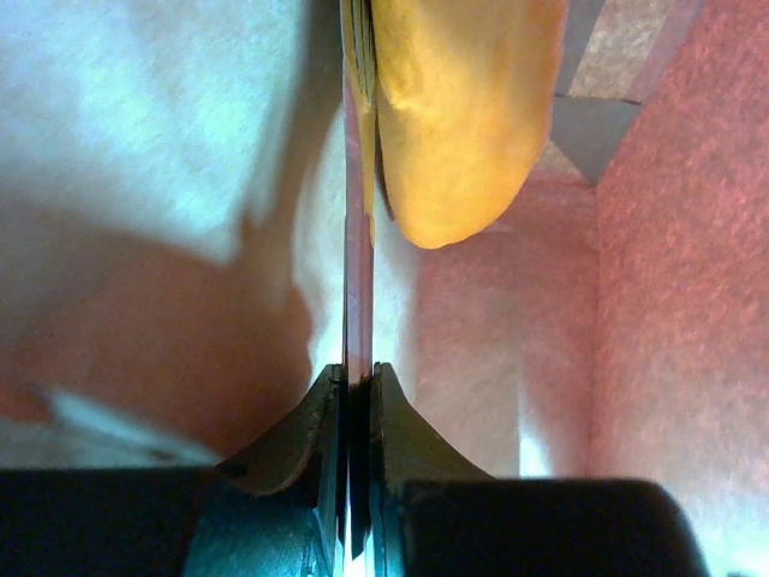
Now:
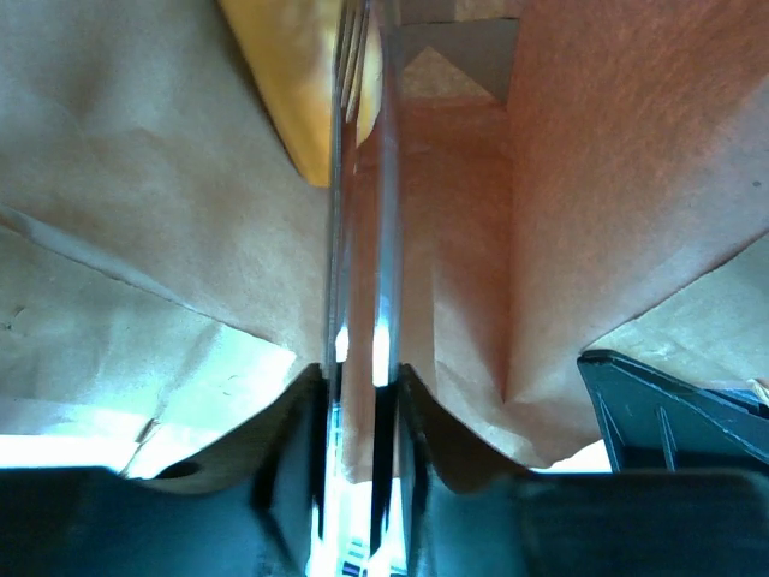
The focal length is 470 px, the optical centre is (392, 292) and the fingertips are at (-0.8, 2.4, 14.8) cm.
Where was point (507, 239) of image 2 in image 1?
[591, 350]
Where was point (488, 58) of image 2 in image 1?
[592, 138]
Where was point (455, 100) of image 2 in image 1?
[540, 173]
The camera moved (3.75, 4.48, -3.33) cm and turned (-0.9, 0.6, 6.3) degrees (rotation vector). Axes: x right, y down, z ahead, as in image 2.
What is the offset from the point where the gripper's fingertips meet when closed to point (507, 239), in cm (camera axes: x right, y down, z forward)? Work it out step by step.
Match in image 1: (591, 350)
Lens distortion: small
With the camera's turn undone = (591, 350) rotated by (0.9, -0.6, -6.3) degrees = (590, 321)
Disparity in x = 590 − 507 = 83 px
Pixels from centre = 590 − 392 = 198 px
Depth = (focal length × move right − pixels from centre × move ahead) / disparity = (470 × 3.75 − 198 × (-3.33)) / 83 = (1762.5 − (-659.34)) / 83 = 2421.84 / 83 = 29.2 cm
Right of the camera = (x − centre x) × depth / focal length = (507 − 392) × 29.2 / 470 = 7.1 cm
Down from the camera = (y − centre y) × depth / focal length = (239 − 292) × 29.2 / 470 = -3.3 cm
Offset = (right, down, depth) − fingertips = (7.1, -3.3, 29.2) − (-0.8, 2.4, 14.8) = (7.9, -5.7, 14.4) cm
Between the fingers? no
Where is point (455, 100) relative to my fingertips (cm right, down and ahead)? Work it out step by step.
Match in image 1: (540, 173)
Lens distortion: small
With the camera's turn undone = (540, 173) rotated by (0.9, -0.6, -6.3) degrees = (521, 150)
Disparity in x = 521 − 455 = 66 px
Pixels from centre = 521 − 392 = 129 px
Depth = (focal length × move right − pixels from centre × move ahead) / disparity = (470 × 3.75 − 129 × (-3.33)) / 66 = (1762.5 − (-429.57)) / 66 = 2192.07 / 66 = 33.2 cm
Right of the camera = (x − centre x) × depth / focal length = (455 − 392) × 33.2 / 470 = 4.5 cm
Down from the camera = (y − centre y) × depth / focal length = (100 − 292) × 33.2 / 470 = -13.6 cm
Offset = (right, down, depth) − fingertips = (4.5, -13.6, 33.2) − (-0.8, 2.4, 14.8) = (5.3, -16.0, 18.4) cm
Between the fingers? no
